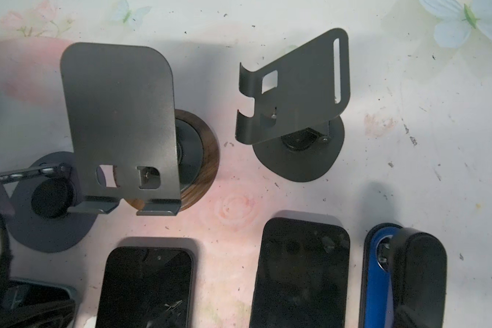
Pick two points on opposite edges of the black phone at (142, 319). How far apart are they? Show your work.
Real size ≈ 7.2 cm
Opposite edges: (97, 315), (188, 324)
Size in the image = √((188 - 97)² + (324 - 315)²) = 91 px
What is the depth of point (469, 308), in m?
0.198
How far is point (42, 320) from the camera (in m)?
0.129
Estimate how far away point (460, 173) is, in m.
0.226
